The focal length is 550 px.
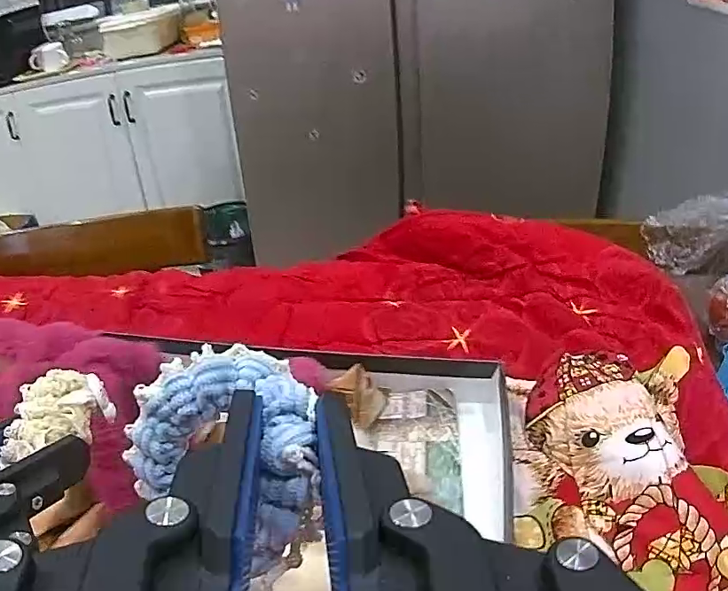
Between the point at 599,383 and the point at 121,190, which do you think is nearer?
the point at 599,383

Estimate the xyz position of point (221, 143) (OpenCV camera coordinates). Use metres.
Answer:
(-0.448, -0.482, 1.643)

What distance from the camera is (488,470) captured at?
0.32m

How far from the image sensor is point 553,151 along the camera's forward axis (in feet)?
3.95

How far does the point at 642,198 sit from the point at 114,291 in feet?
3.66

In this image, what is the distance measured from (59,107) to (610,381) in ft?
5.94

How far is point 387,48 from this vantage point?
1086 millimetres

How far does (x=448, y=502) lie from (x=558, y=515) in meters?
0.07

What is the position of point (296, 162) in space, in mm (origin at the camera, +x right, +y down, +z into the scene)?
(-156, -313, 1252)

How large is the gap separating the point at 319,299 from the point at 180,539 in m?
0.42

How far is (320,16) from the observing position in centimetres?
104.8

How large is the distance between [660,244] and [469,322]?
11.94 inches

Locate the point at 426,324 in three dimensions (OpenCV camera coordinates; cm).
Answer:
(5.2, 2.4, 45.0)

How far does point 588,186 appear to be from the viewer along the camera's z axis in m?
1.25

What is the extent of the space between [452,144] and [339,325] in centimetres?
86.8

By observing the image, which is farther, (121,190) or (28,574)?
(121,190)

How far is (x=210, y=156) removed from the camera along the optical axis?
1.67 metres

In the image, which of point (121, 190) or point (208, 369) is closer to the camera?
point (208, 369)

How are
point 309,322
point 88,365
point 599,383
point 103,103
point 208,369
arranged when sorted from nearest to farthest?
point 208,369
point 88,365
point 599,383
point 309,322
point 103,103

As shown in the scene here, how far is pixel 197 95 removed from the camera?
5.066 ft

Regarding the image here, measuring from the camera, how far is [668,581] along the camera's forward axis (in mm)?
251

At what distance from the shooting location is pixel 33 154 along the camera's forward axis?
1635 mm

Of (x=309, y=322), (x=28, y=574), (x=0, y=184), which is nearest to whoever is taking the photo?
(x=28, y=574)
